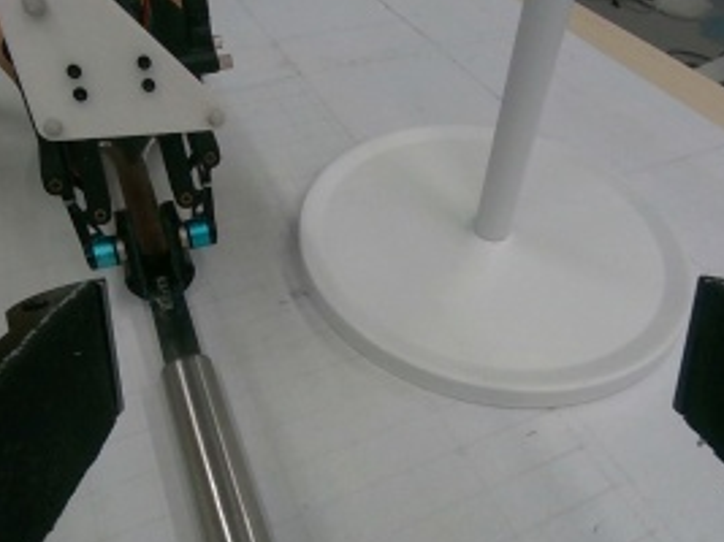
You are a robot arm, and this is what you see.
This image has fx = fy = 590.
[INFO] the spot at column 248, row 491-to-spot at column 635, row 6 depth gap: 2098 millimeters
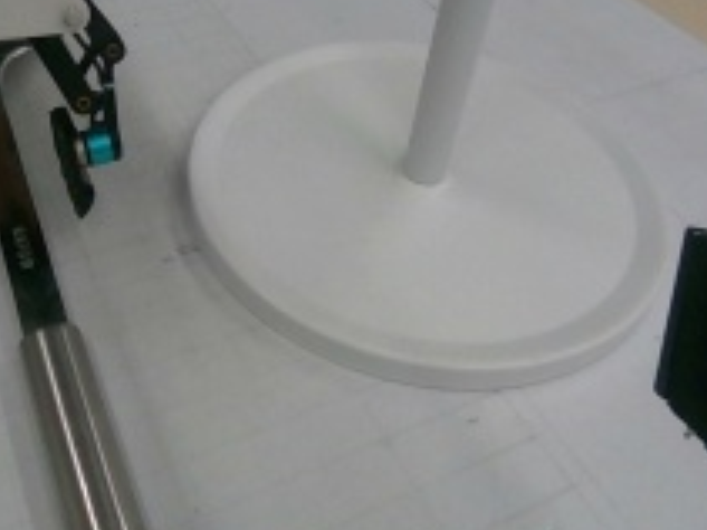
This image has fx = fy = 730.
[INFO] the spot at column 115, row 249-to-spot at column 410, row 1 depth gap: 166 millimeters
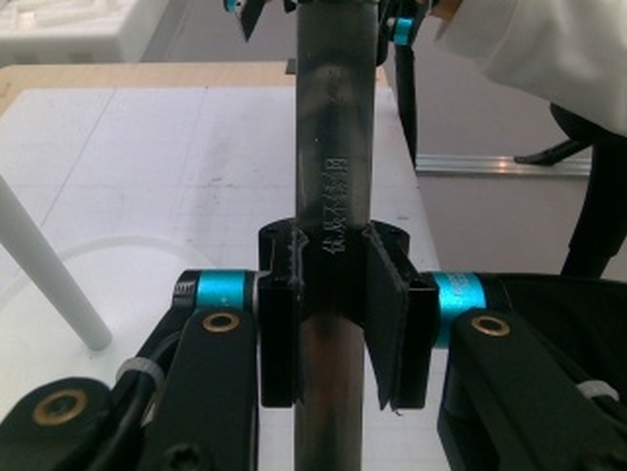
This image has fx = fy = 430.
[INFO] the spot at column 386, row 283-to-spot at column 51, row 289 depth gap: 166 millimeters
